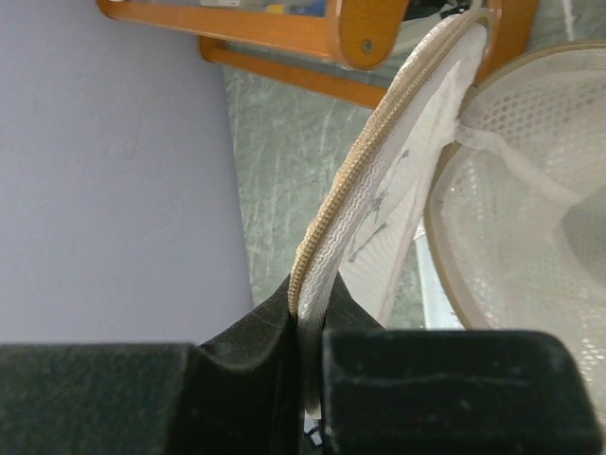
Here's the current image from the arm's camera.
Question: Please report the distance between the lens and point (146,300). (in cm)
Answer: 61.8 cm

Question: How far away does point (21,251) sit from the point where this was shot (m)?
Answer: 0.533 m

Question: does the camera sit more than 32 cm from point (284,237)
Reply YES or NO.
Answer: YES

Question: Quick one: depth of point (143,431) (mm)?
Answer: 30 mm

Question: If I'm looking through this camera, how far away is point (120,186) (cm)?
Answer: 59.6 cm

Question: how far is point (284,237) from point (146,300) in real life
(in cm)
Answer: 22.6 cm

